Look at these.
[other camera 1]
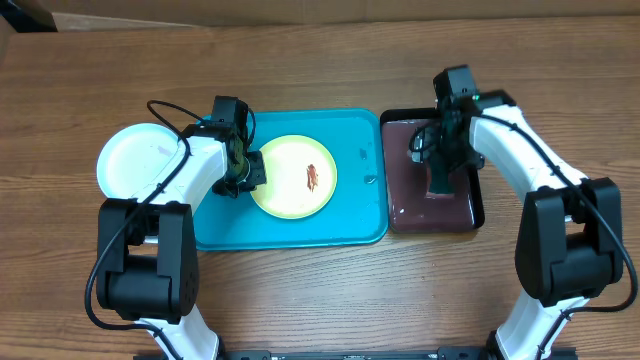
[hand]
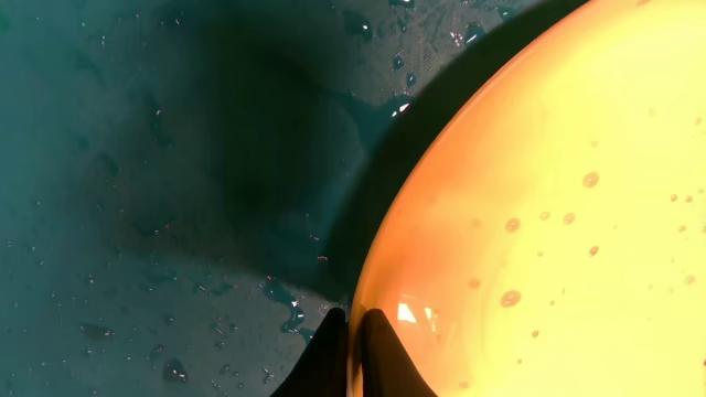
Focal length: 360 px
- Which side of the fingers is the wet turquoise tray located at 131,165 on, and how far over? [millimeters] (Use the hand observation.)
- 55 mm to the left
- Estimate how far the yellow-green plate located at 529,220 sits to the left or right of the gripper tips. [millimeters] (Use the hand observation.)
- 48 mm to the right
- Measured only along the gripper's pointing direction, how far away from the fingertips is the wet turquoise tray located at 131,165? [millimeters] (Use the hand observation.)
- 13 mm
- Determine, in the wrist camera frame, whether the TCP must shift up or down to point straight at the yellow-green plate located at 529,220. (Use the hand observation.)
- up
